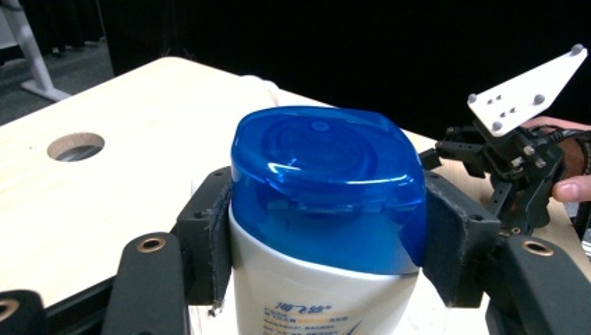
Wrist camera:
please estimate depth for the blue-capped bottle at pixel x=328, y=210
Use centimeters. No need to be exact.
7 cm
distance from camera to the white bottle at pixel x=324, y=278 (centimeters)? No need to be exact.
7 cm
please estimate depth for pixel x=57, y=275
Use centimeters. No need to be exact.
21 cm
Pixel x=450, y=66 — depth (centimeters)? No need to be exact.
78 cm
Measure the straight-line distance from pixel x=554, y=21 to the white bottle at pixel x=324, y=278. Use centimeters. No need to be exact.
85 cm
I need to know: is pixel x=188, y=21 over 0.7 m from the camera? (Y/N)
Y
